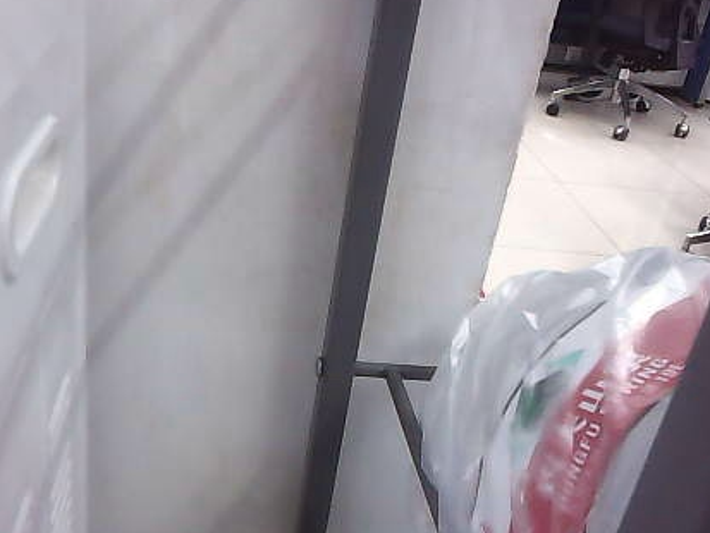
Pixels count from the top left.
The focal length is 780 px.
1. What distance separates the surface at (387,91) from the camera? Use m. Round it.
about 0.41 m
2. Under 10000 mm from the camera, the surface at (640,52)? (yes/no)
yes
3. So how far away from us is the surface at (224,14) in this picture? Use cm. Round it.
about 41 cm
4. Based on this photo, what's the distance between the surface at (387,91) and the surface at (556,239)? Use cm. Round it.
about 226 cm
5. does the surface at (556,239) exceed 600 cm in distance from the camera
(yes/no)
no
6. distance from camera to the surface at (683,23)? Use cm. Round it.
about 395 cm
